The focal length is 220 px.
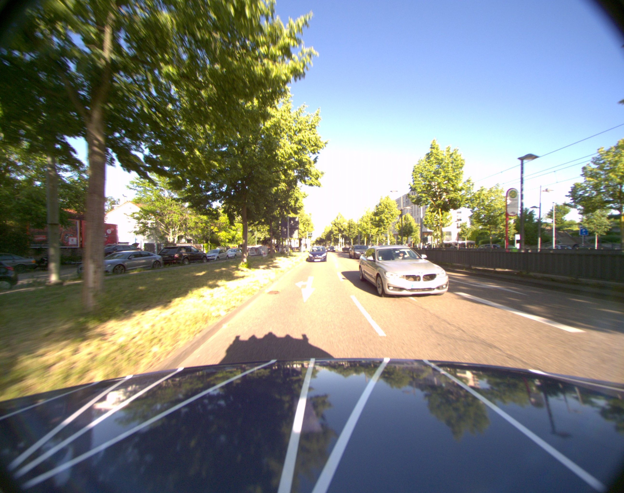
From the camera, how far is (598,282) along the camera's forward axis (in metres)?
6.01

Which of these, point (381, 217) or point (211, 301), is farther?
point (381, 217)

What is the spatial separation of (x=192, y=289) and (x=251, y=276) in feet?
10.6

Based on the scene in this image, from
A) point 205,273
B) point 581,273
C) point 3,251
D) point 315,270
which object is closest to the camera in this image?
point 581,273

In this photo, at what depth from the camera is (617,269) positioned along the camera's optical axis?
18.6 ft

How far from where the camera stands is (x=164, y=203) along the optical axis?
33420 mm

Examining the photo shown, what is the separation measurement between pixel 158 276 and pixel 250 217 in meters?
7.67

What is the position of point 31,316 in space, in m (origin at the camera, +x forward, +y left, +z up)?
(4.65, 5.98, -1.43)

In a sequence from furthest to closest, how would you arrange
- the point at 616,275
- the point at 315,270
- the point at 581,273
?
the point at 315,270 → the point at 581,273 → the point at 616,275

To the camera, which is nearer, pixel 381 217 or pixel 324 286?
pixel 324 286

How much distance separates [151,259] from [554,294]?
20102 mm

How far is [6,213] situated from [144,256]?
8.97m

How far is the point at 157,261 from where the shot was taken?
1546 centimetres

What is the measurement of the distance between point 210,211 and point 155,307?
1211 cm

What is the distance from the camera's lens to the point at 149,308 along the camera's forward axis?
17.8ft

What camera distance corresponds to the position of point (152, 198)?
32.3 meters

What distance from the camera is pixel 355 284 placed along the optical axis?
30.7 feet

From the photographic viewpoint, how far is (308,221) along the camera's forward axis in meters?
43.4

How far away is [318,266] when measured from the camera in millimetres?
16933

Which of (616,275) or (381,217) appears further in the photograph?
(381,217)

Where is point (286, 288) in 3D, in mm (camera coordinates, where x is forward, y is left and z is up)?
(8676, 1063, -1587)

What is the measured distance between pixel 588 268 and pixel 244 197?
14154 millimetres

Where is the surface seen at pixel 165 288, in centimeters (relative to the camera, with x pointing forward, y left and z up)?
(797, 536, -143)
